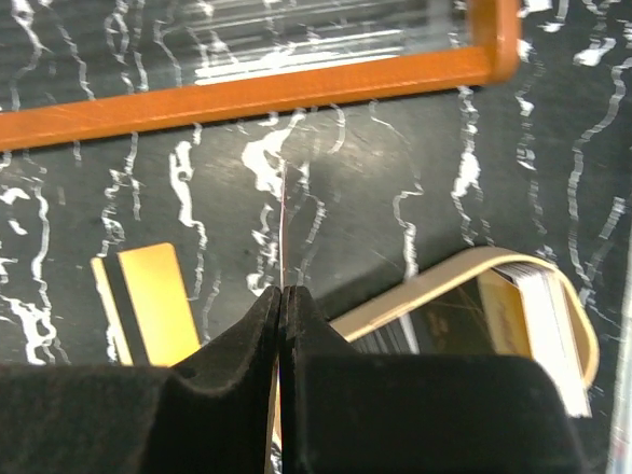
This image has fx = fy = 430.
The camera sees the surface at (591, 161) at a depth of twenty-seven centimetres.
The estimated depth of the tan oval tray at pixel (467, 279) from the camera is twenty-six centimetres.
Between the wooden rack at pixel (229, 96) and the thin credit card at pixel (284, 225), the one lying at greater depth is the thin credit card.
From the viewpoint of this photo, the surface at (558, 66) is twenty-six centimetres away.
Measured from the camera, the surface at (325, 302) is twenty-eight centimetres away.
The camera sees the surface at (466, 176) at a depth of twenty-seven centimetres.
